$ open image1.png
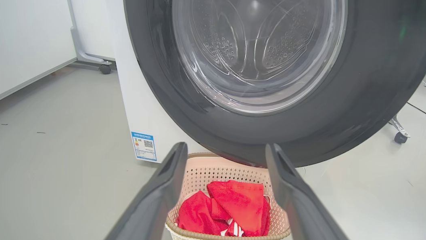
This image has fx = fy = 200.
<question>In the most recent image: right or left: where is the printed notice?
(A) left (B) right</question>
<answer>A</answer>
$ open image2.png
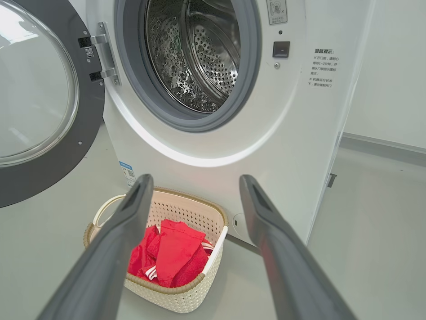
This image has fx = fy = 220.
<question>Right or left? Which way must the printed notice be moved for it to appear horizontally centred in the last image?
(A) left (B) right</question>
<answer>A</answer>
